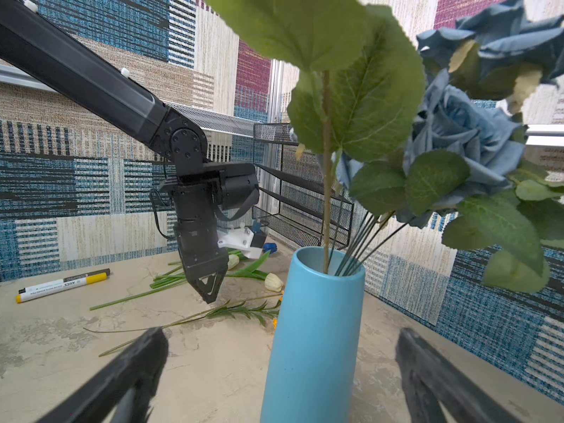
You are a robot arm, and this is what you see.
In the eye-in-hand camera, the up/down gap between the gripper's aim and the blue vase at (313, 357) is 119 mm down.
Along the tool axis, the blue vase sits beyond the tool tip by 72 mm.
The lateral move that lines the hand up with the blue vase is 31 mm to the right.
